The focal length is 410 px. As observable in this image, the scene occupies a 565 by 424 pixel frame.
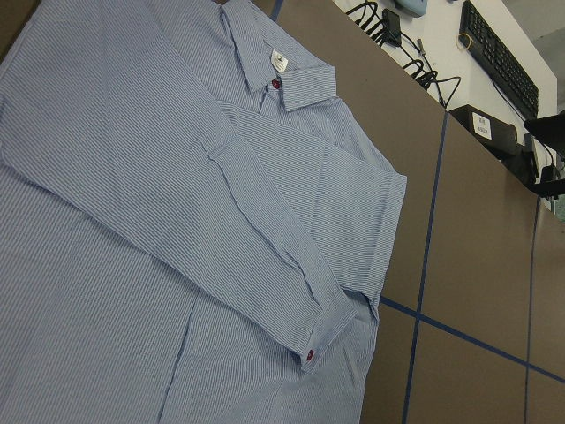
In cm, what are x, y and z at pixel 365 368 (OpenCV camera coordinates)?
(11.3, 21.3, 56.7)

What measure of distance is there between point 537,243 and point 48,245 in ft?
3.373

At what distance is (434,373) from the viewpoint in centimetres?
66.8

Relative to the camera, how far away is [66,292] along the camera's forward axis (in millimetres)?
354

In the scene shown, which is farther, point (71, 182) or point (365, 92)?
point (365, 92)

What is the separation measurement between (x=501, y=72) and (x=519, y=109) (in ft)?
0.518

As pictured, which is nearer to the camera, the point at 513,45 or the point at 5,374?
the point at 5,374

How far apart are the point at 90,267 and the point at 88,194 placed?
6.6 cm

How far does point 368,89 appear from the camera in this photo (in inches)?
25.78

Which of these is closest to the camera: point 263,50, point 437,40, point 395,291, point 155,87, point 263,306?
point 155,87

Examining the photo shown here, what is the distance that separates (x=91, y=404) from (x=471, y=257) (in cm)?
68.5

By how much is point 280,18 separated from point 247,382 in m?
0.462

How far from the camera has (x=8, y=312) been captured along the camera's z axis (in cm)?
32.7

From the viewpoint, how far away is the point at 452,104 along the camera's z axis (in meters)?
1.017

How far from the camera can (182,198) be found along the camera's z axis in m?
0.426

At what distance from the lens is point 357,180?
1.993 feet

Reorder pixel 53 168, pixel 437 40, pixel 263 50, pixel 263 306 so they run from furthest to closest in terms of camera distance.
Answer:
pixel 437 40
pixel 263 50
pixel 263 306
pixel 53 168

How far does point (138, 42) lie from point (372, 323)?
463mm

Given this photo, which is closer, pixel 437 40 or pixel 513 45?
pixel 437 40

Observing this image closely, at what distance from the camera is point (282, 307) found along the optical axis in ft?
1.587

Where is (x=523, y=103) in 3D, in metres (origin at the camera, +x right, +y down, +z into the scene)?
(0.740, -0.340, 1.258)

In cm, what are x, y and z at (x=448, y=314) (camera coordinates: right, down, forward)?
(28.6, 17.2, 71.1)

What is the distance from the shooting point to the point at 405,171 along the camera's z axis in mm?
689
